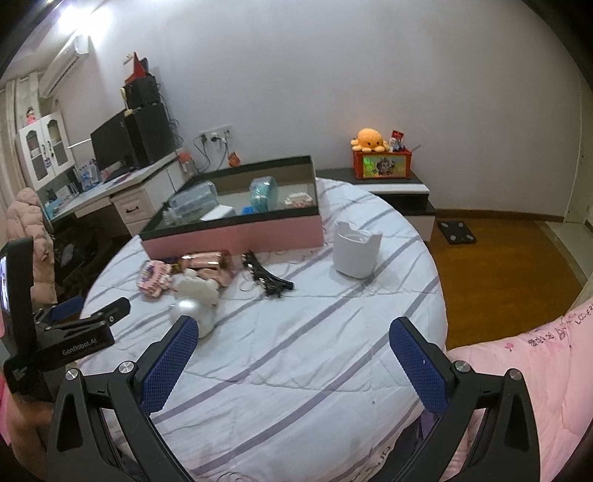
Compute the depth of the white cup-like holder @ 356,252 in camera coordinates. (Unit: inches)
9.0 inches from the camera.

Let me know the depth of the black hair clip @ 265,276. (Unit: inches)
It's 10.1 inches away.

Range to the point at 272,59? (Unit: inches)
About 37.9 inches.

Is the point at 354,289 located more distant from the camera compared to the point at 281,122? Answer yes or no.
No.

